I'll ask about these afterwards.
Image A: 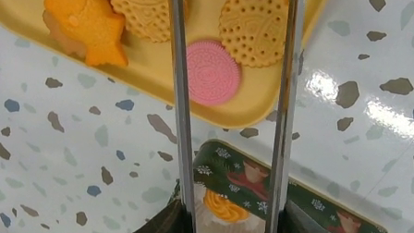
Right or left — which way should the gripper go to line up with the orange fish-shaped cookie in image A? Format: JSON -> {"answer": "left"}
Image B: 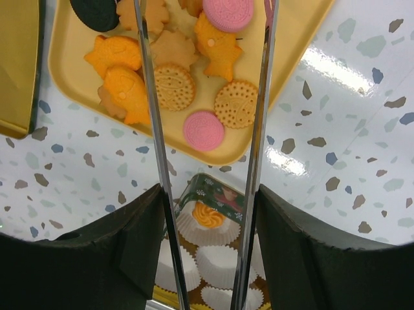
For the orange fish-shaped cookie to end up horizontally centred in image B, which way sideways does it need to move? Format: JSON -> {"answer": "right"}
